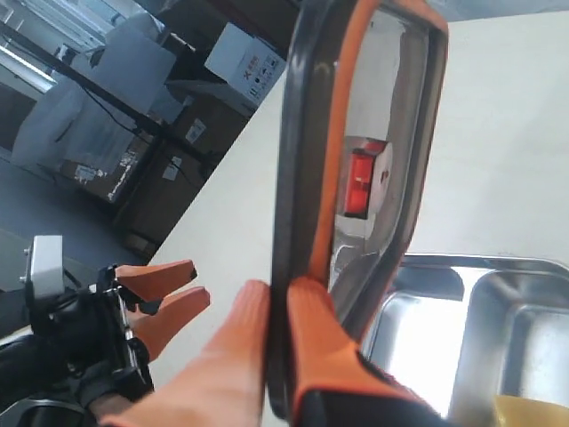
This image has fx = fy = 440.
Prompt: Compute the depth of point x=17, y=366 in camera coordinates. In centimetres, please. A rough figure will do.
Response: 37

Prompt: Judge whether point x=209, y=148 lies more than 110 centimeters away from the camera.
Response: yes

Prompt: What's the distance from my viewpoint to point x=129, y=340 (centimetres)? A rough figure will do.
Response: 38

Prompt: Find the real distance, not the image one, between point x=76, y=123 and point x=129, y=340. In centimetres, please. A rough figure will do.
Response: 174

